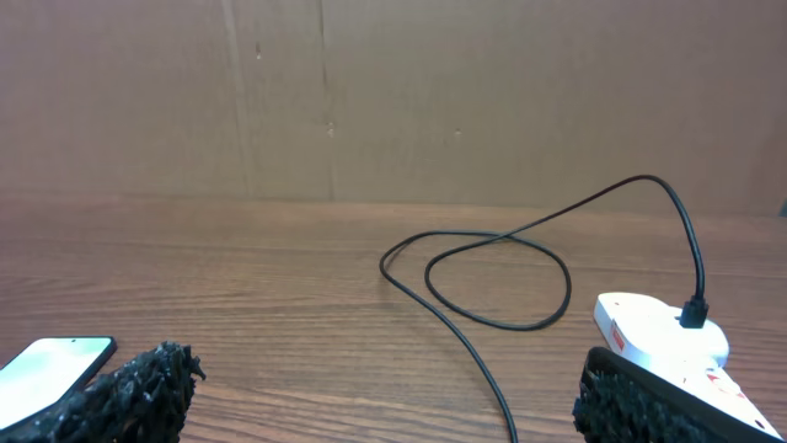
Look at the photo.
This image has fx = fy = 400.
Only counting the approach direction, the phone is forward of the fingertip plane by eighteen centimetres.
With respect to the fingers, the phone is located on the left.
